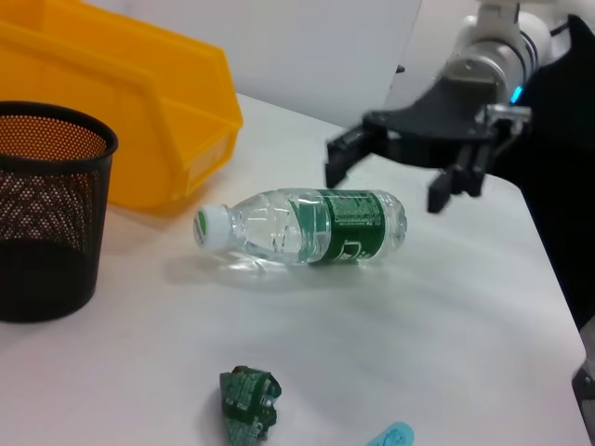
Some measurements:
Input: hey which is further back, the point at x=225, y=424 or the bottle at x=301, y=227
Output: bottle at x=301, y=227
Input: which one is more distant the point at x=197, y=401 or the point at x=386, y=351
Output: point at x=386, y=351
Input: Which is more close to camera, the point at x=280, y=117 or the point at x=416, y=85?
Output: point at x=280, y=117
